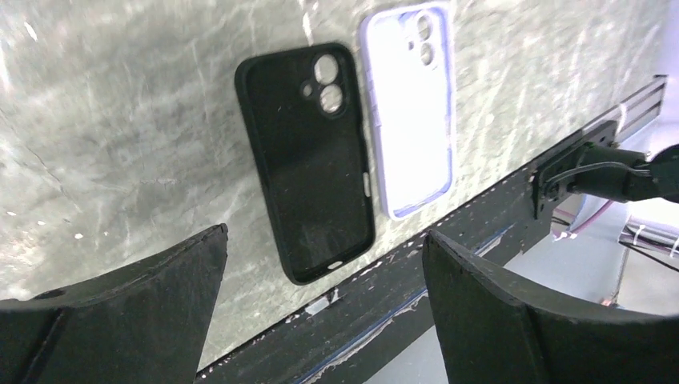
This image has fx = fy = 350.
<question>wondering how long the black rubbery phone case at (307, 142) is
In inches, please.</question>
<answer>6.0 inches</answer>
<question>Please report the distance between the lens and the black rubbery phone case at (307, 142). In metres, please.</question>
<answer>0.218 metres</answer>
